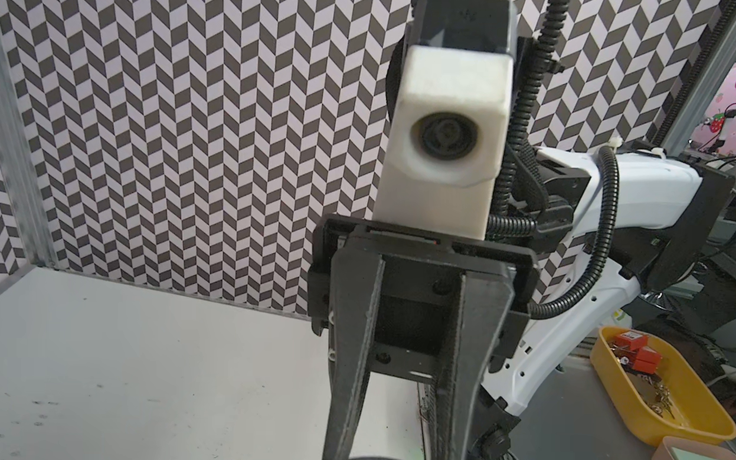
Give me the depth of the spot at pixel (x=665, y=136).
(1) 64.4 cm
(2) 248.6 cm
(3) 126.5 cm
(1) 64.4 cm
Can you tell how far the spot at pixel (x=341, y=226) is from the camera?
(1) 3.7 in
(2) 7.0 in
(2) 7.0 in
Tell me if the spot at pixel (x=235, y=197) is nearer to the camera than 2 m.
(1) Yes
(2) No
(1) Yes
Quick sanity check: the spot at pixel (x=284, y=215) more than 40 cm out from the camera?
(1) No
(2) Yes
(2) Yes
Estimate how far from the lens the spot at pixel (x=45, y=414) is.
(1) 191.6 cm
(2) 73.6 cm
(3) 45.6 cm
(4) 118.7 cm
(3) 45.6 cm
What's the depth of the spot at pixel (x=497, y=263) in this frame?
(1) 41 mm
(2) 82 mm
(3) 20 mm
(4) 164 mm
(4) 164 mm
